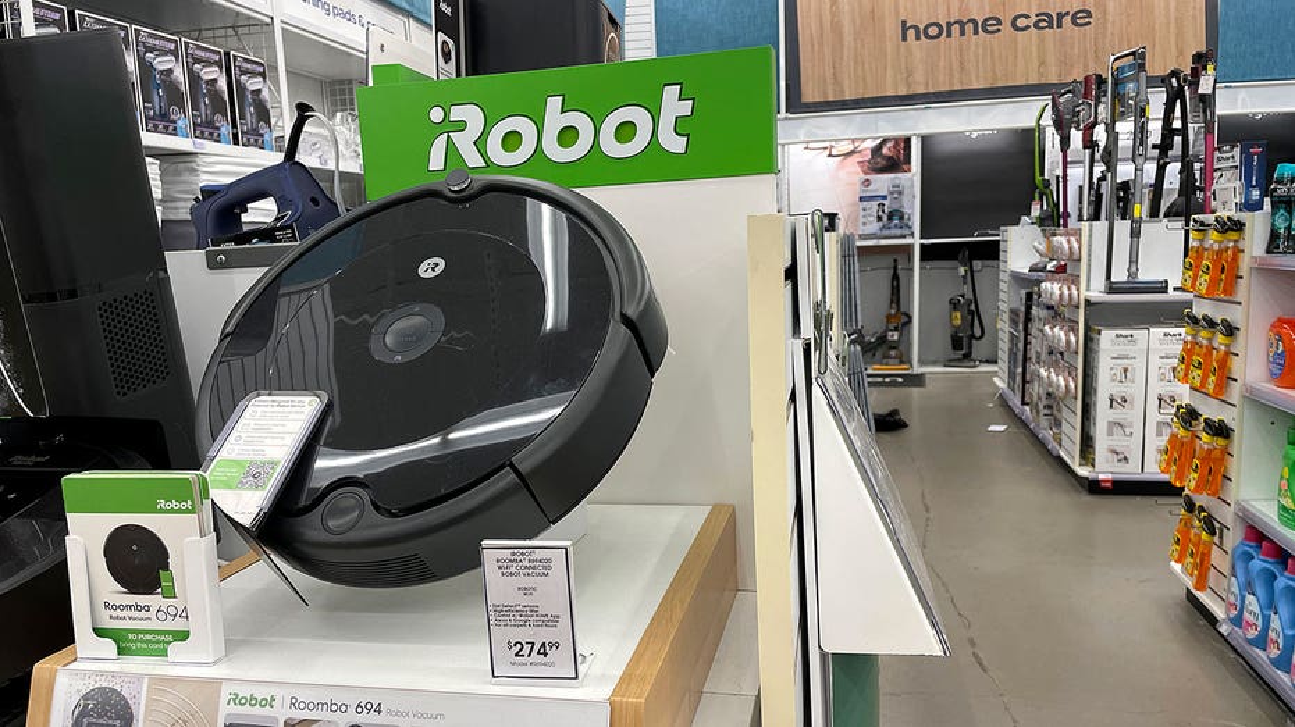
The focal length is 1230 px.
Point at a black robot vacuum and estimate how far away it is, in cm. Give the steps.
Pixel: (444, 371)
Edge pixels: (260, 530), (632, 242)
Apparent size = √((632 − 260)² + (530 − 242)²) = 470 px
Actual size ≈ 33.6 cm
Depth = focal length × actual size / apparent size = 1230 × 33.6 / 470 = 87.9 cm
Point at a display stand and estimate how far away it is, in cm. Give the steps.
Pixel: (195, 599)
Edge pixels: (73, 602), (220, 610)
Apparent size = √((220 − 73)² + (610 − 602)²) = 147 px
Actual size ≈ 9.8 cm
Depth = focal length × actual size / apparent size = 1230 × 9.8 / 147 = 82.0 cm
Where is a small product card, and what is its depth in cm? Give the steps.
Pixel: (530, 609)
Edge pixels: (522, 541), (539, 679)
Apparent size = √((539 − 522)² + (679 − 541)²) = 139 px
Actual size ≈ 8.4 cm
Depth = focal length × actual size / apparent size = 1230 × 8.4 / 139 = 74.3 cm
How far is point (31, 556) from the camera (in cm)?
94.6
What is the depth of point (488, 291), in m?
0.925
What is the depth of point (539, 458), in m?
0.804
